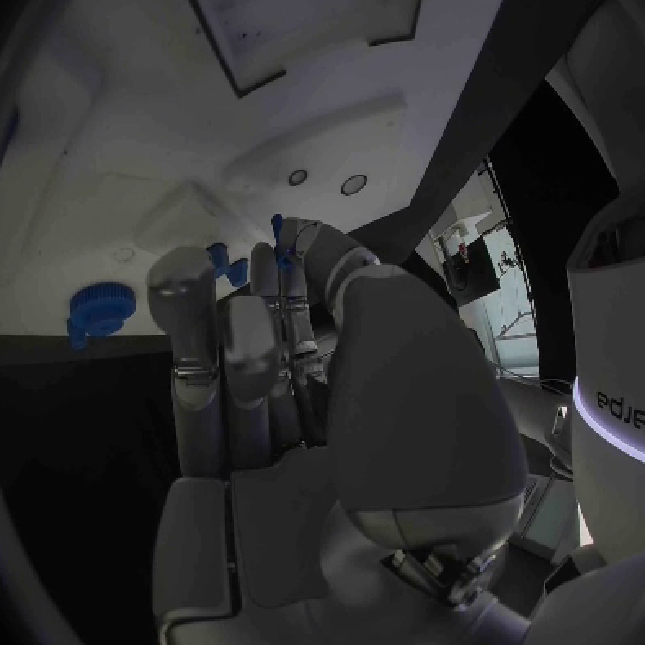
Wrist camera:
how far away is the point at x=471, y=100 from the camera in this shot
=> approximately 10.3 cm
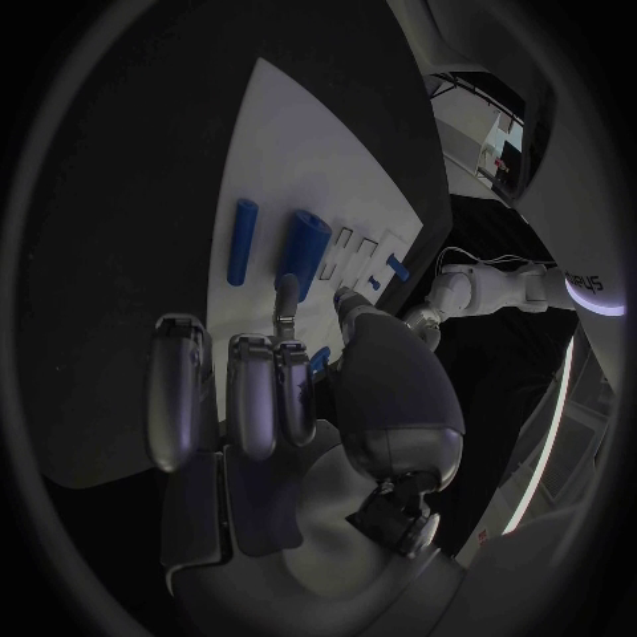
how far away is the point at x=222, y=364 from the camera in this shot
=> approximately 18.7 cm
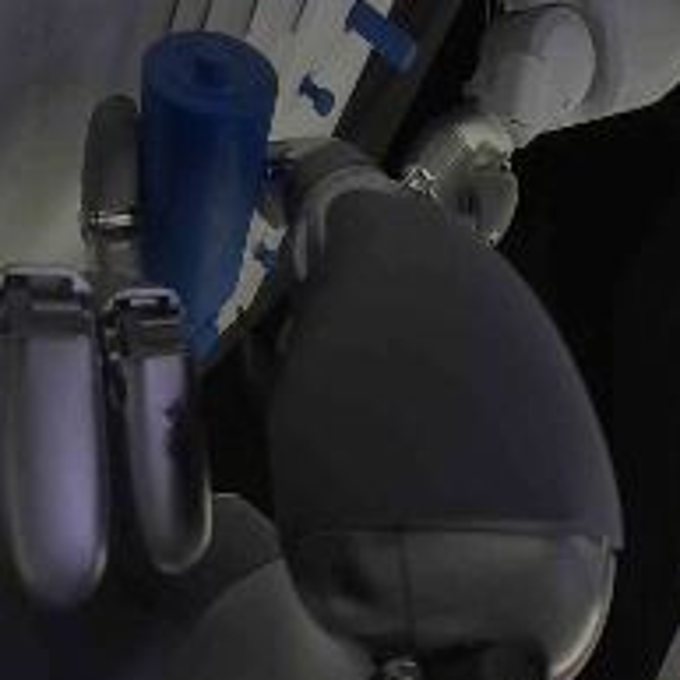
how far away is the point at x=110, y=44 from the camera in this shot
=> approximately 11.4 cm
